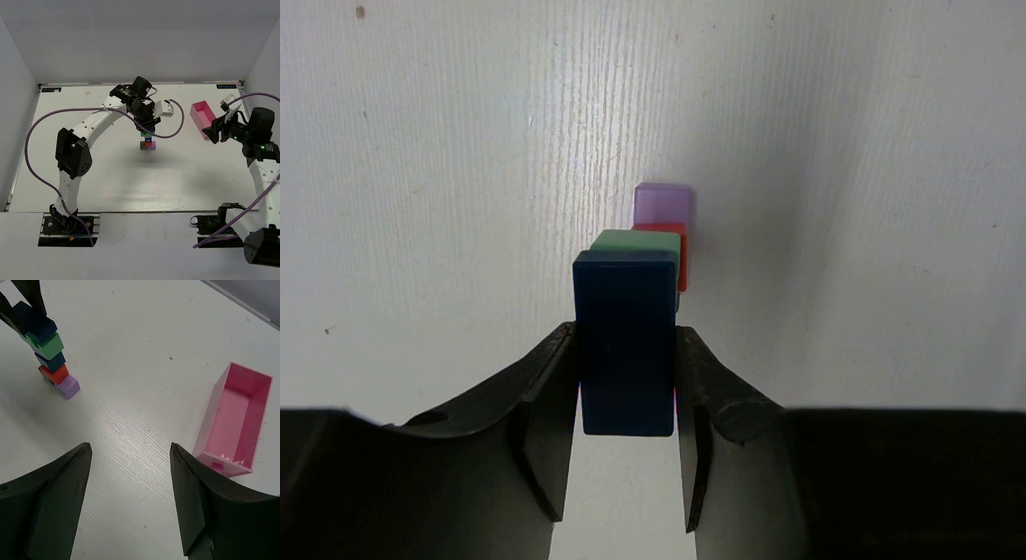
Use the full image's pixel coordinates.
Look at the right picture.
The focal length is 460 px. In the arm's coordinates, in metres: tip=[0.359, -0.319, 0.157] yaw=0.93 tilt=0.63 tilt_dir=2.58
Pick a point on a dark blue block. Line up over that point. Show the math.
Dark blue block: pixel (624, 350)
Spot straight below the gripper: (627, 336)
Gap right in the image ≈ -0.001 m
Gap up in the image ≈ -0.003 m
Image right, in the arm's axes = (cos(yaw), sin(yaw)) = (cos(0.93), sin(0.93)) = (0.598, 0.802)
Image up, in the arm's axes = (-sin(yaw), cos(yaw)) = (-0.802, 0.598)
Move = gap right × image right + gap up × image up = -0.001 × (0.598, 0.802) + (-0.003) × (-0.802, 0.598) = (0.002, -0.003) m
Target = tip + move = (0.359, -0.319) + (0.002, -0.003) = (0.361, -0.322) m
Length of the move = √(0.002² + (-0.003)²) = 0.004 m
Lined up before the move (within 0.02 m)? 0.004 < 0.02, so yes
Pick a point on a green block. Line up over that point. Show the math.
Green block: pixel (636, 243)
Spot straight below the gripper: (627, 336)
Gap right in the image ≈ 0.001 m
Gap up in the image ≈ 0.028 m
Image right, in the arm's axes = (cos(yaw), sin(yaw)) = (cos(0.93), sin(0.93)) = (0.598, 0.802)
Image up, in the arm's axes = (-sin(yaw), cos(yaw)) = (-0.802, 0.598)
Move = gap right × image right + gap up × image up = 0.001 × (0.598, 0.802) + 0.028 × (-0.802, 0.598) = (-0.022, 0.018) m
Target = tip + move = (0.359, -0.319) + (-0.022, 0.018) = (0.337, -0.301) m
Length of the move = √((-0.022)² + 0.018²) = 0.028 m
Lined up before the move (within 0.02 m)? 0.028 ≥ 0.02, so no
